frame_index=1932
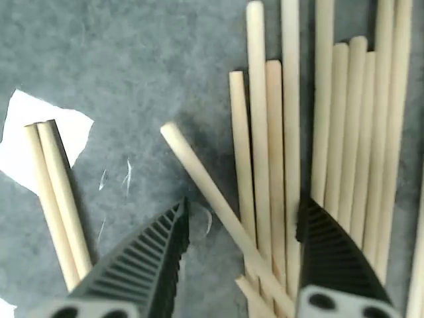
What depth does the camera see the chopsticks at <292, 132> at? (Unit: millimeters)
114
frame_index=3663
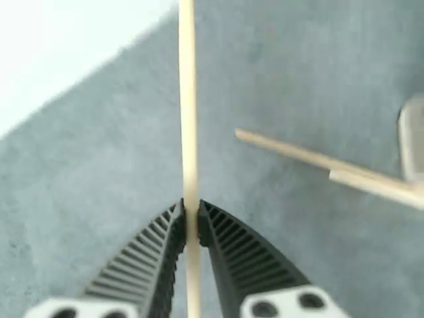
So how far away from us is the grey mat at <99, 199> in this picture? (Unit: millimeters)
299
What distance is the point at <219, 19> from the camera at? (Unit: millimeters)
297
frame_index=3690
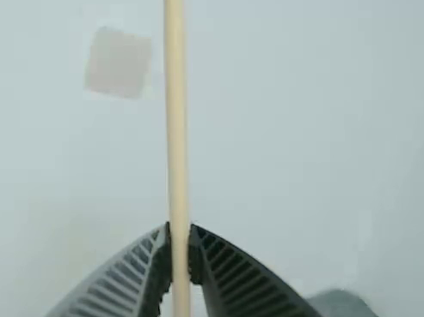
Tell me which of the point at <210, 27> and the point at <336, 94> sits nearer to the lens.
point at <210, 27>
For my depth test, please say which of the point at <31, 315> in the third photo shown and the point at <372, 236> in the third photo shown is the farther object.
point at <372, 236> in the third photo shown
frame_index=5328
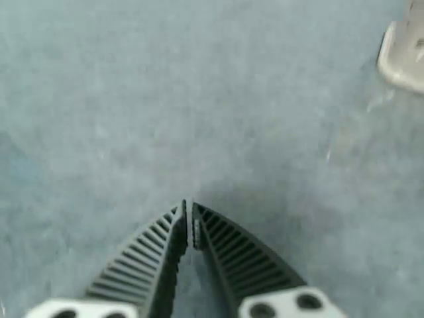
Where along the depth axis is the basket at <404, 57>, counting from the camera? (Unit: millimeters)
217
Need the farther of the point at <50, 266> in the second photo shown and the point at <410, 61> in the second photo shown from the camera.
point at <50, 266> in the second photo shown
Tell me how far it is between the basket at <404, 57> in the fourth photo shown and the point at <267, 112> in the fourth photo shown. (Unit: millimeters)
108
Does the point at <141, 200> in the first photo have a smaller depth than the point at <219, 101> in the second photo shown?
yes
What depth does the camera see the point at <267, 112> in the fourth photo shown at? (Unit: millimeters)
212
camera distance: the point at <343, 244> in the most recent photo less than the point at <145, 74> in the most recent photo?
yes
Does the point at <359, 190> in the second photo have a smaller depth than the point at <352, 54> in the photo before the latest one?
yes
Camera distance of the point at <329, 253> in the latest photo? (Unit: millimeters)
168
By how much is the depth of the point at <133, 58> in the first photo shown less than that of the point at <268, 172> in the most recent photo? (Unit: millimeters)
87
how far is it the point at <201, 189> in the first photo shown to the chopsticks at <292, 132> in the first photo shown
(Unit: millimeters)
41
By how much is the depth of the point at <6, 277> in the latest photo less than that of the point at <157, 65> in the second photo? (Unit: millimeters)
152
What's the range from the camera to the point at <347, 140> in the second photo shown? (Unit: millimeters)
251
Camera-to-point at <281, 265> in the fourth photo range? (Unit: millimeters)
91
